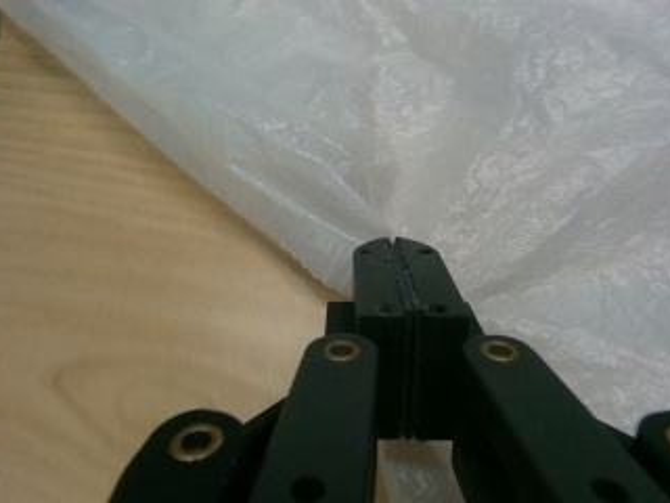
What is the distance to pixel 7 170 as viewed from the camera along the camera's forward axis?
0.158 meters

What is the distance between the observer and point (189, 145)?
0.135 m

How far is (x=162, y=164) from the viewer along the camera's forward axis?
14.4cm

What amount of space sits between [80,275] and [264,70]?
9.4 cm

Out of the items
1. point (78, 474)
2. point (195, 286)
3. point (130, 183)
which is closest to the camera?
point (78, 474)

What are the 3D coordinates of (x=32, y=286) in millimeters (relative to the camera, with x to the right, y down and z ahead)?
(-85, 10, 131)

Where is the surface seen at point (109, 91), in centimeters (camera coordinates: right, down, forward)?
(-7.9, -5.6, 16.2)

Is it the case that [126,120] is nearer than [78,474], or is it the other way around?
[78,474]

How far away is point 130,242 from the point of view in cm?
13.4

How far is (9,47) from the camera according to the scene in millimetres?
201

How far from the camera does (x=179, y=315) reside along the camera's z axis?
0.119m

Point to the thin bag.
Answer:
(539, 135)

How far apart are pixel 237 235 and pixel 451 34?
11.5 cm

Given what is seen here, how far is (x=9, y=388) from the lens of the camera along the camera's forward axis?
11.5cm

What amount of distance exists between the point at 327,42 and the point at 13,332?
13.9cm

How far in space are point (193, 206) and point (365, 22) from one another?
101 mm

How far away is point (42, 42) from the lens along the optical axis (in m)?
0.186

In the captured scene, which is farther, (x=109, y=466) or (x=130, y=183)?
(x=130, y=183)
